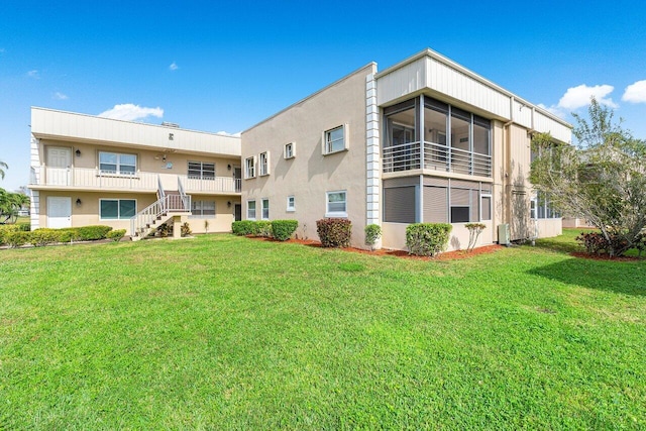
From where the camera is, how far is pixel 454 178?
10.8 m

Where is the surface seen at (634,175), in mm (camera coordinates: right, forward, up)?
(10030, 8914, 1300)

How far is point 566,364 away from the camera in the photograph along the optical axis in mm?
2963

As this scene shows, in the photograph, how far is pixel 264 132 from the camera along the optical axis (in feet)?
57.8

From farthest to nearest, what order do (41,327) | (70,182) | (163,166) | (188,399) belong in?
(163,166) → (70,182) → (41,327) → (188,399)

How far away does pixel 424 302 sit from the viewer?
191 inches

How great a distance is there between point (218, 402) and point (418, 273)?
5620 mm

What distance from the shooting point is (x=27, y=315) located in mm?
4434

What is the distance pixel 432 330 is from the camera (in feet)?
12.4

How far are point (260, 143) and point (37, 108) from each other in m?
11.2

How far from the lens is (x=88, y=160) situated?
54.0ft

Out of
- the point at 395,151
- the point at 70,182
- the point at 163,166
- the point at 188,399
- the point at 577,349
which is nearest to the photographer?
the point at 188,399

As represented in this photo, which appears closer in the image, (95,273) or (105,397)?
(105,397)

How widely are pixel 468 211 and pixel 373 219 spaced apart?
4097 millimetres

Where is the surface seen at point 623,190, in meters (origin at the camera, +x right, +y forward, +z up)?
(9.98, 9.20, 0.84)

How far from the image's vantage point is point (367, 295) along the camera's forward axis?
527cm

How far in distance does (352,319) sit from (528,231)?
1378cm

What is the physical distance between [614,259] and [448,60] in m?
8.44

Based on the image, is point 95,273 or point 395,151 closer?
point 95,273

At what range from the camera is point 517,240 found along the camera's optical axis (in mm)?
13266

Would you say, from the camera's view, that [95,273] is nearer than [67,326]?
No

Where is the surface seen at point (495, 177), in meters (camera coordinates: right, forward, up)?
(7.77, 12.50, 1.73)

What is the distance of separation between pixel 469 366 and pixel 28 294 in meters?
7.86
